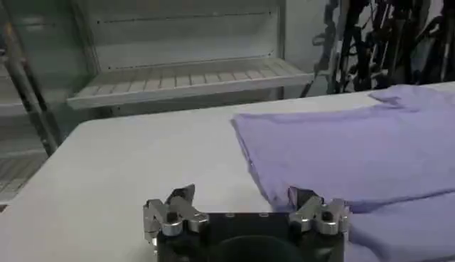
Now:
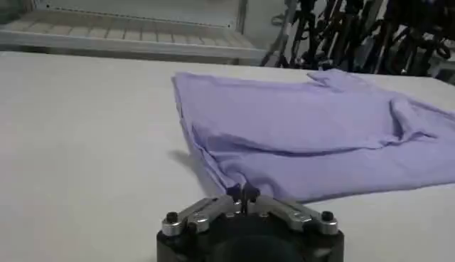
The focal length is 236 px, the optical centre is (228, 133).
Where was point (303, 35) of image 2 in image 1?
[352, 51]
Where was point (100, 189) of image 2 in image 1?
out of view
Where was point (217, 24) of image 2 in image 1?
[258, 55]
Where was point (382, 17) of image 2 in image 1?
[439, 14]
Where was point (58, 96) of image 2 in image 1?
[140, 162]
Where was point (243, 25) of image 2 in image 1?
[284, 50]
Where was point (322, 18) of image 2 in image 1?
[370, 29]
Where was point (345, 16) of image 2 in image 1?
[395, 22]
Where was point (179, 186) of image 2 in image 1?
out of view
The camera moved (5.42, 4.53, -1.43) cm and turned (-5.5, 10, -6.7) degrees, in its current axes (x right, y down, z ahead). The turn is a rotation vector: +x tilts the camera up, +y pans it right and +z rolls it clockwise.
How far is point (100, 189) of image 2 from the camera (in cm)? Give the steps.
Same point in image 1: out of view, so can't triangulate
Depth by eye ≈ 21.7 cm
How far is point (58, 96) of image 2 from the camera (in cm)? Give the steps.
Same point in image 1: (140, 162)
Lens distortion: small
With the camera's turn undone = (140, 162) rotated by (5.5, -10, 6.7) degrees = (88, 127)
Parallax in y = 127 - 96 = 31 px
Pixels from centre = 127 - 133 = -6 px
Depth = (focal length × move down - pixels from centre × move ahead) / parallax = (236 × 4.53 - (-6) × (-1.43)) / 31 = (1069.08 - 8.58) / 31 = 1060.5 / 31 = 34.2 cm
